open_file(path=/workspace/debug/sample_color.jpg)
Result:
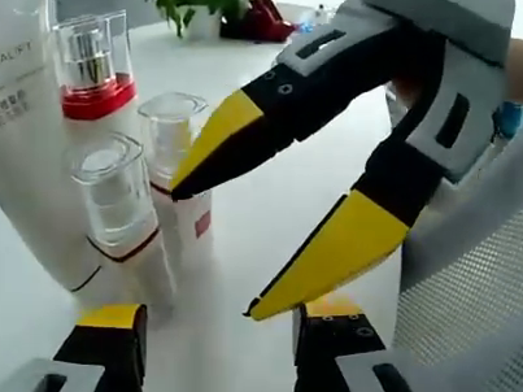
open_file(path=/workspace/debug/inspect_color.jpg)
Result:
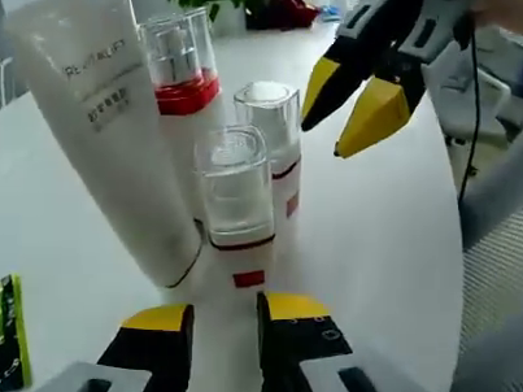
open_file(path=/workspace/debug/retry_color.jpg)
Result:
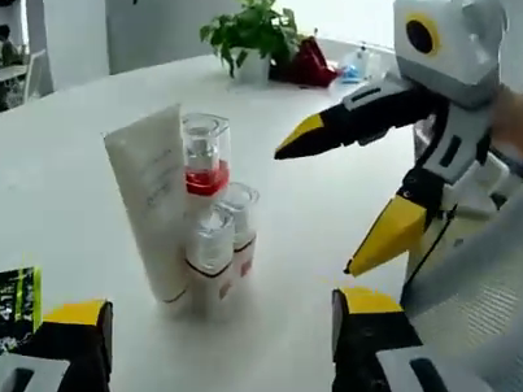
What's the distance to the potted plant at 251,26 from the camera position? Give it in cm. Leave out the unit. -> 81.5
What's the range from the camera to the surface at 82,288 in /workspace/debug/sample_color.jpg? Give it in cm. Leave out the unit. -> 13.4
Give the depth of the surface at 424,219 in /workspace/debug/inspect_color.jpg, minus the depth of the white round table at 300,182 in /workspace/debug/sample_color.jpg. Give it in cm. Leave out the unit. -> -6.6
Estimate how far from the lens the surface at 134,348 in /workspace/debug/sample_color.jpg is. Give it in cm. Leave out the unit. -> 6.7
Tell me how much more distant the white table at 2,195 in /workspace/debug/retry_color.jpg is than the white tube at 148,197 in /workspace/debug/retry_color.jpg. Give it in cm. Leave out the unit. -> 16.4
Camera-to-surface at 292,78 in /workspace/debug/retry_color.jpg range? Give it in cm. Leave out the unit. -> 100.0
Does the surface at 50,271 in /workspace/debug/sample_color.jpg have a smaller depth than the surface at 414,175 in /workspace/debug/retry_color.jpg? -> yes
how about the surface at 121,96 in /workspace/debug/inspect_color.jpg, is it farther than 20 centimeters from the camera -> no
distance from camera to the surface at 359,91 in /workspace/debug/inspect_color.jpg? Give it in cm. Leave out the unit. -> 40.2
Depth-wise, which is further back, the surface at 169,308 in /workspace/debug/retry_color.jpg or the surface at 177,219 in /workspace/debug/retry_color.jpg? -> surface at 169,308 in /workspace/debug/retry_color.jpg
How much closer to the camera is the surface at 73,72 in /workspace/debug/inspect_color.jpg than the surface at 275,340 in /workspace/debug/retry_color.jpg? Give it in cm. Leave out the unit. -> 16.3
